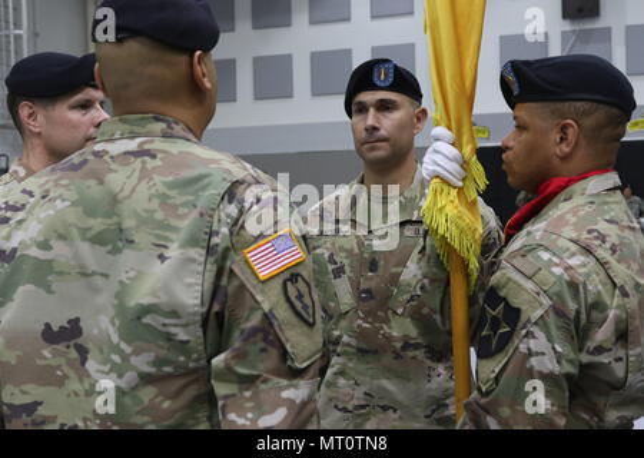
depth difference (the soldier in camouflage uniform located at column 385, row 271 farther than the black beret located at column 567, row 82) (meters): 0.58
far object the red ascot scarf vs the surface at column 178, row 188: red ascot scarf
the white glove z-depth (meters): 2.61
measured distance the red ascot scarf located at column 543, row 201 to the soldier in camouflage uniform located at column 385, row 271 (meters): 0.63
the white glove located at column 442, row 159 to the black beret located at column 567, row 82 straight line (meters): 0.38
